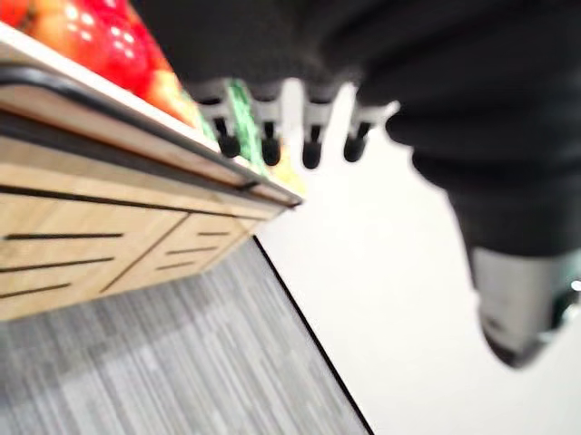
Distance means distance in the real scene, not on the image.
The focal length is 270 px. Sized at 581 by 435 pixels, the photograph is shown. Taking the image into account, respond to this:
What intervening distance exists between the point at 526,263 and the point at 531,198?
37mm

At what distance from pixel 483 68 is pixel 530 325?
4.06 inches

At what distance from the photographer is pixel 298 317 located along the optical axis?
1.68 meters

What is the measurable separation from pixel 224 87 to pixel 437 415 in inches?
73.66

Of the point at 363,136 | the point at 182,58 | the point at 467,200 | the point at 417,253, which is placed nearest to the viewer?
the point at 467,200

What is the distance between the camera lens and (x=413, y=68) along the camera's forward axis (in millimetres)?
64

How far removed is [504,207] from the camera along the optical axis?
0.213 ft

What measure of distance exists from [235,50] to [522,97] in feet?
0.27

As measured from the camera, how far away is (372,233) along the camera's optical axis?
1571 mm

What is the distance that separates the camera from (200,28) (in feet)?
0.27

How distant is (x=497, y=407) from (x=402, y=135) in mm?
1849

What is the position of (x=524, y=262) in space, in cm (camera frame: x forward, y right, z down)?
(8.6, 7.1, 1.2)

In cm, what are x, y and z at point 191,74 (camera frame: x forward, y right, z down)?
(10.3, -4.0, -5.7)

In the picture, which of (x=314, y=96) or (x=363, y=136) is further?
(x=363, y=136)

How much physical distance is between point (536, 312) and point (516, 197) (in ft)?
0.22

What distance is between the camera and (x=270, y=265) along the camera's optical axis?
174.2cm

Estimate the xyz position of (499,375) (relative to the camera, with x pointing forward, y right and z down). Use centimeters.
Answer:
(135.3, 99.5, 74.5)

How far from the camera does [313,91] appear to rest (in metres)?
0.10

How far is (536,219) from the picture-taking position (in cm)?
6.9

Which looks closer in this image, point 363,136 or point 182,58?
point 182,58

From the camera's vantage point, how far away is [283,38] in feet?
0.27

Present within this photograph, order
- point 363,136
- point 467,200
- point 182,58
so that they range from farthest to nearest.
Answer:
point 363,136 > point 182,58 > point 467,200

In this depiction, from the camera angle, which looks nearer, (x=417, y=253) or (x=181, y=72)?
(x=181, y=72)
